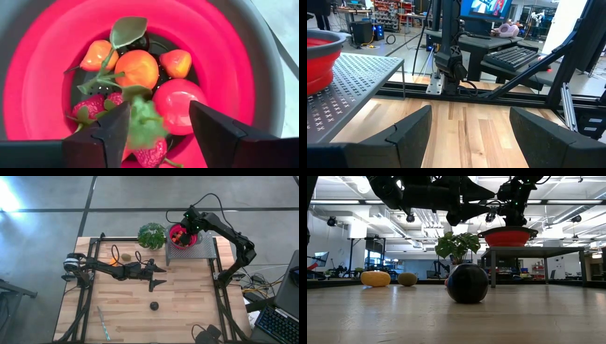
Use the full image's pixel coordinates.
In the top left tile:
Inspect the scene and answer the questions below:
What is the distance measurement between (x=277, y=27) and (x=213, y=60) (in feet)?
5.584

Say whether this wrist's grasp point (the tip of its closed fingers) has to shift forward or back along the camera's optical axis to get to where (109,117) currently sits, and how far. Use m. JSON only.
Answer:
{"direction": "back", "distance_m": 0.030}

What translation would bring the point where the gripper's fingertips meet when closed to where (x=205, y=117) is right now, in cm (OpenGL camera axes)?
(2.0, 0.0, 2.6)

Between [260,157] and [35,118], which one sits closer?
[260,157]

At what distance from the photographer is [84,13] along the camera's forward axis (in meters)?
0.120

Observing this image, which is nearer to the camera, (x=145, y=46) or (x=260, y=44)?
(x=260, y=44)

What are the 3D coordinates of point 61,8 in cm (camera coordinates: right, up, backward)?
(-6.2, 5.4, -10.8)

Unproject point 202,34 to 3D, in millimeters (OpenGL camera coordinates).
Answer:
(49, 44, -137)

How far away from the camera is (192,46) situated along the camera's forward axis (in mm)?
149

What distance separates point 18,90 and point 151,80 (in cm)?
9.9

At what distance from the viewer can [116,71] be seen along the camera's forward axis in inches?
5.54

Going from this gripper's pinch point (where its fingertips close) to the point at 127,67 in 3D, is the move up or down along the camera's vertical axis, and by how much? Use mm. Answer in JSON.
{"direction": "up", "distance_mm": 32}

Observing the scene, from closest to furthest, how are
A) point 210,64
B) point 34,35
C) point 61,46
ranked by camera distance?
point 34,35 < point 61,46 < point 210,64

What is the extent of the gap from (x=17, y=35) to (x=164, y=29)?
0.115 metres

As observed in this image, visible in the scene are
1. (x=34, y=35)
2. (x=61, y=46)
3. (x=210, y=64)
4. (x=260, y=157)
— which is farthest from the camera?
(x=210, y=64)

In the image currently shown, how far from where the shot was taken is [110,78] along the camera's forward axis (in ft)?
0.453

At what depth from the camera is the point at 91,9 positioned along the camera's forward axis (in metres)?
0.121

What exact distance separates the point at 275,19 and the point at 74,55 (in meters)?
1.795

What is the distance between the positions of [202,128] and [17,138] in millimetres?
118

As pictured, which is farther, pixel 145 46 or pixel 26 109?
pixel 145 46

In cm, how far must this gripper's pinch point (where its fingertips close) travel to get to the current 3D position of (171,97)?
3.1

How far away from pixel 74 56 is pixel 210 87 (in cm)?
13.2

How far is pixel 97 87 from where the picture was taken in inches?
6.16

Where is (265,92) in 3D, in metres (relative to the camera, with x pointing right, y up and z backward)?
(0.089, -0.007, -0.114)

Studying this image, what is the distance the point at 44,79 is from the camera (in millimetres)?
120

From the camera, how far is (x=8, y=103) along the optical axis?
0.098 m
